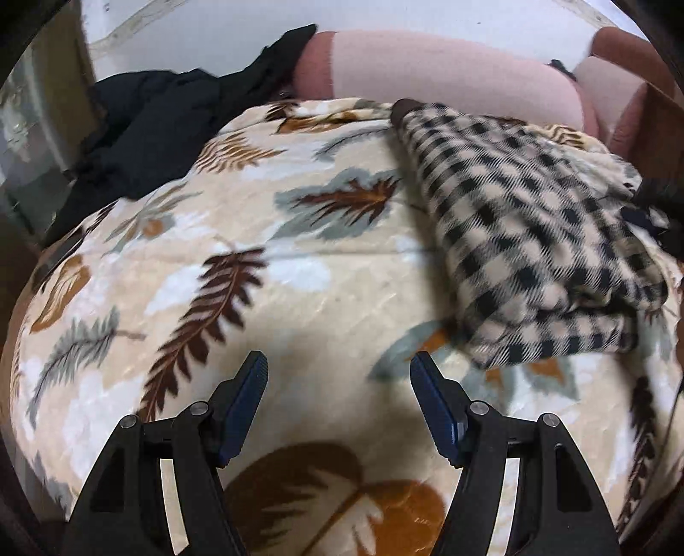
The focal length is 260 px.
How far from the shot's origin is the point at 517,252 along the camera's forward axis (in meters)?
0.13

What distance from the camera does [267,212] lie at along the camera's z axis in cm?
26.2

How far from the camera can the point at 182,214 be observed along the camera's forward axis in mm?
266

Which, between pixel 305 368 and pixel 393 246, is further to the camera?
pixel 393 246

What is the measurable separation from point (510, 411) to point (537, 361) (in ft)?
0.15

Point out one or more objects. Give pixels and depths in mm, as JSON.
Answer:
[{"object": "checked garment", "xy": [535, 240], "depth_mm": 122}, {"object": "leaf-print blanket", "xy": [299, 300], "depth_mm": 192}]

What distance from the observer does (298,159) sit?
0.33 metres

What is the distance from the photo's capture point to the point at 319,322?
0.18m

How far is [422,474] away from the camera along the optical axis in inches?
4.46

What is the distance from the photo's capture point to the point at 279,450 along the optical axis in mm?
127

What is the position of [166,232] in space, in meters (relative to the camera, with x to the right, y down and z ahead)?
(-0.196, -0.060, 0.244)

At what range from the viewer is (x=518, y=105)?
1.262 feet

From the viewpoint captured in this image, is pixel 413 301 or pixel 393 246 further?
pixel 393 246

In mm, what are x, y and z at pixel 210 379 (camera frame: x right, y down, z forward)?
(-89, 63, 154)

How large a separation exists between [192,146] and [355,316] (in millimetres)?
405

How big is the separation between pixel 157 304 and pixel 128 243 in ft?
0.44

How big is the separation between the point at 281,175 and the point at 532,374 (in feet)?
1.10

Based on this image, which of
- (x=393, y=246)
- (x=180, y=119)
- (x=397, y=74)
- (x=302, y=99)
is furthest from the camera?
(x=302, y=99)
